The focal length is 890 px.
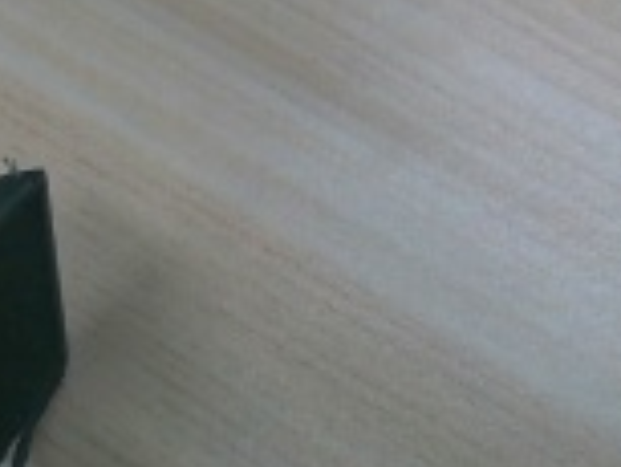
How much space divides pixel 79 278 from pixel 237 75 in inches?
1.29

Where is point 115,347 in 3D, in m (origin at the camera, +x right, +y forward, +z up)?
(-0.022, 0.103, -0.013)

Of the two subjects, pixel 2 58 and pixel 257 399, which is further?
pixel 2 58

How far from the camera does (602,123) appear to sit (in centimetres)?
11.0

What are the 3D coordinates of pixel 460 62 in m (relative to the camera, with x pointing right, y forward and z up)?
(0.020, 0.115, 0.023)

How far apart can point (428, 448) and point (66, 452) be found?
0.127ft

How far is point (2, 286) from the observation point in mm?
75

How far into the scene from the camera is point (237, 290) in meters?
0.105

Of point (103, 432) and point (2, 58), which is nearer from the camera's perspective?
point (103, 432)

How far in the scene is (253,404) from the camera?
0.100m

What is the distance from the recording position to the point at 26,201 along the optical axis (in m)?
0.078

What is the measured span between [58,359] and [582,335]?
0.186 ft

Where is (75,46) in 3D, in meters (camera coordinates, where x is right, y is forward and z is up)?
(-0.032, 0.120, 0.025)

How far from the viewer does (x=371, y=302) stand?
103 mm

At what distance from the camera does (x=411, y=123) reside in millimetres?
112

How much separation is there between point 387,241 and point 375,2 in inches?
1.40

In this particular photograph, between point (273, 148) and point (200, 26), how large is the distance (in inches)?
0.86

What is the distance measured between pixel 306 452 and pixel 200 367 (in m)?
0.015

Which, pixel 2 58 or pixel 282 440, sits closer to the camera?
pixel 282 440

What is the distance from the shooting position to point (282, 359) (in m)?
0.101

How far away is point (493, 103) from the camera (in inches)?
4.40
